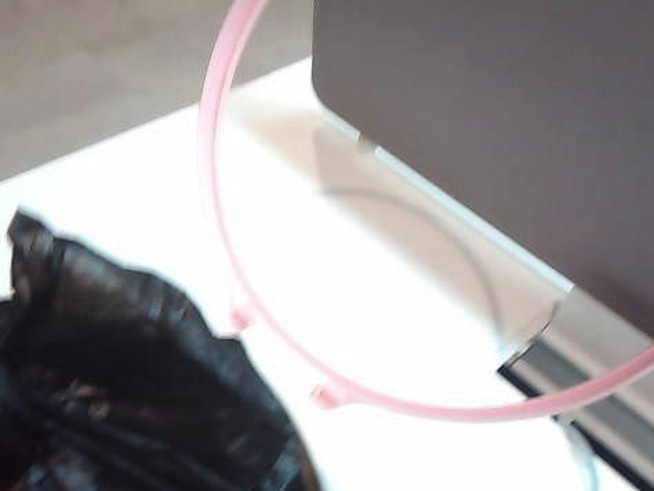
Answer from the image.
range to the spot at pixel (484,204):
68.3 centimetres
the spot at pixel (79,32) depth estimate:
242.5 centimetres
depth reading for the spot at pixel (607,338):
59.2 centimetres
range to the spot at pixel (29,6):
252.0 centimetres
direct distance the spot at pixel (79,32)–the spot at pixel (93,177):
194.5 centimetres
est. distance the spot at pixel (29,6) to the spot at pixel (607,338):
260.3 centimetres
